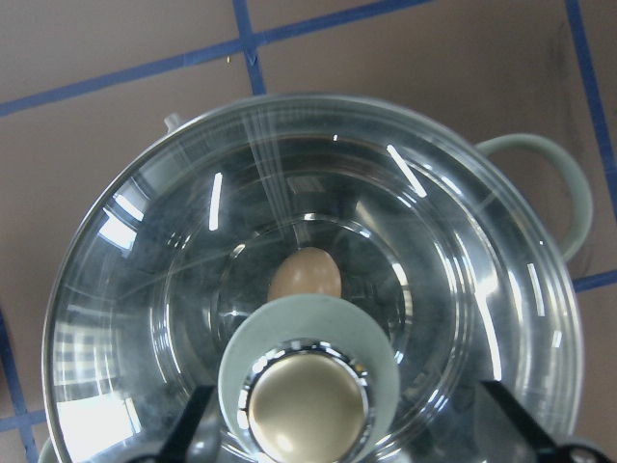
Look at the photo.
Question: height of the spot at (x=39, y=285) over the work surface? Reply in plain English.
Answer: Its height is 0.000 m.

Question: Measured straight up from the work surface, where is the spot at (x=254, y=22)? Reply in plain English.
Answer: Its height is 0.000 m.

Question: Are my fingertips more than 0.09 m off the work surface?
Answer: Yes.

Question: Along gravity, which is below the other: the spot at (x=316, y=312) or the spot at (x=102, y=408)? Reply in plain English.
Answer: It's the spot at (x=102, y=408).

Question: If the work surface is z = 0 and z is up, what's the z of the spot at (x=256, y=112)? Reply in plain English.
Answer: Its height is 0.130 m.

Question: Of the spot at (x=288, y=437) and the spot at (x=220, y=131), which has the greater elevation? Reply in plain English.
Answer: It's the spot at (x=288, y=437).

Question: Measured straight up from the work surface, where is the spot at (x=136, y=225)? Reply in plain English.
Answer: It's 0.115 m up.

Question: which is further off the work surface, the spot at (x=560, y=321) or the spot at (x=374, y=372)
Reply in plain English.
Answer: It's the spot at (x=374, y=372).

